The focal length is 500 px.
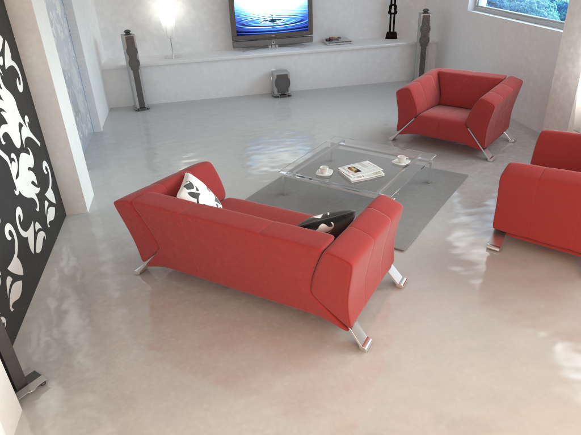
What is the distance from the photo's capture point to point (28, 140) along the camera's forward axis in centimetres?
406

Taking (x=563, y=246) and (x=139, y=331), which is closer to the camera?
(x=139, y=331)

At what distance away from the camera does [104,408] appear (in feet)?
9.14

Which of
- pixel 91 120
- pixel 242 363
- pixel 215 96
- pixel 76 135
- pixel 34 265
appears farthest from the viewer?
pixel 215 96

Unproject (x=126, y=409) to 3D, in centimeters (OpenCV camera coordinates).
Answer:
(-90, 106, 278)

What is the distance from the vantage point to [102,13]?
7.91 meters

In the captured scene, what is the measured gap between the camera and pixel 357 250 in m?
2.81

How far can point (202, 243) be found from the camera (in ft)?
10.7

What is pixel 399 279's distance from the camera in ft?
12.0

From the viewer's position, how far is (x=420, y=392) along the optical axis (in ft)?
9.16

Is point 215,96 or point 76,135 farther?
point 215,96

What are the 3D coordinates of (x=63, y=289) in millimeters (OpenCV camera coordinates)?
(-1704, 540, 3783)

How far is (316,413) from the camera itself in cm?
270

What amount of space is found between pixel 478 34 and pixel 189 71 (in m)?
4.40

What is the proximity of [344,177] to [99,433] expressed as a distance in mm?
2923

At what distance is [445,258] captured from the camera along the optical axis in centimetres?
393

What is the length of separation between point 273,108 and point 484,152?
10.9ft

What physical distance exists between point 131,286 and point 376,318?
1821 mm

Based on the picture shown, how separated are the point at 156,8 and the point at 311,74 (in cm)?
268

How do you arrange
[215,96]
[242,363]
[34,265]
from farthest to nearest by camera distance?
1. [215,96]
2. [34,265]
3. [242,363]

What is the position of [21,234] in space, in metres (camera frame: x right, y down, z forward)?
(-1.95, 0.12, 3.66)

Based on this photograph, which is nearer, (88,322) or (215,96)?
(88,322)

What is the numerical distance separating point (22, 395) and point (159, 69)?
6.08 m
